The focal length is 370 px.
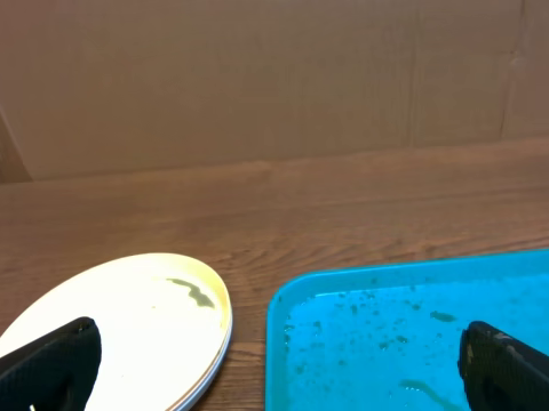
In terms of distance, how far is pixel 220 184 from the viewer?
0.563 meters

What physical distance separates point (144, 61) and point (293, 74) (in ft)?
0.743

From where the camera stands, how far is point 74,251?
45.1cm

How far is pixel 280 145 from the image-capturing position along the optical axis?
0.618m

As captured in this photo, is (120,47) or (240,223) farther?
(120,47)

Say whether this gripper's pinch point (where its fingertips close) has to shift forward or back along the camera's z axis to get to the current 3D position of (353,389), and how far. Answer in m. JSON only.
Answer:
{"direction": "forward", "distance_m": 0.157}

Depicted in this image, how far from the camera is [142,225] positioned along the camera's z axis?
48.5cm

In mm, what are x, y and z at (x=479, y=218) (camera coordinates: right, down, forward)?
(232, 15, 414)

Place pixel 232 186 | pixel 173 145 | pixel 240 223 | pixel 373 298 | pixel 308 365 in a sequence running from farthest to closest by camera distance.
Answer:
1. pixel 173 145
2. pixel 232 186
3. pixel 240 223
4. pixel 373 298
5. pixel 308 365

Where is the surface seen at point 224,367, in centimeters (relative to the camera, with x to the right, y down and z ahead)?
(-3.8, 12.5, 28.5)

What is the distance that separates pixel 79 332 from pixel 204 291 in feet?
0.821

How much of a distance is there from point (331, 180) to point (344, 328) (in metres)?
0.272

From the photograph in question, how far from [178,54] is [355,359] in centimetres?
48.8

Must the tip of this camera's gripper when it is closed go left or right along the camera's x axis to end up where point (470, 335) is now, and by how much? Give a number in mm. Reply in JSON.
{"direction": "right", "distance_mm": 48}

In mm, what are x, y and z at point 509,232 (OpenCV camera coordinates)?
(249, 28, 385)

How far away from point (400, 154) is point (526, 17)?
0.249 m

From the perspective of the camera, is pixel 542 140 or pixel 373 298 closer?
pixel 373 298

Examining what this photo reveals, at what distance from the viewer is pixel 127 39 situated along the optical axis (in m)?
0.550

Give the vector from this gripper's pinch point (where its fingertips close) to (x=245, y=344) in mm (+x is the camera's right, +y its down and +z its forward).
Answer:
(-24, 79, 207)

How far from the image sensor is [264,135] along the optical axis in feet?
2.004

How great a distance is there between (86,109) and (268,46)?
0.313 m

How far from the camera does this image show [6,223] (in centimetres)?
53.8

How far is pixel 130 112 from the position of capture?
0.605 meters

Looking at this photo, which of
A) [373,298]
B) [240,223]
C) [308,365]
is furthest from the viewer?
[240,223]

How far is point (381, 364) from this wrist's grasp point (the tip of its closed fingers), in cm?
20.5

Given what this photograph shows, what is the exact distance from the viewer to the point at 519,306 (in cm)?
29.6
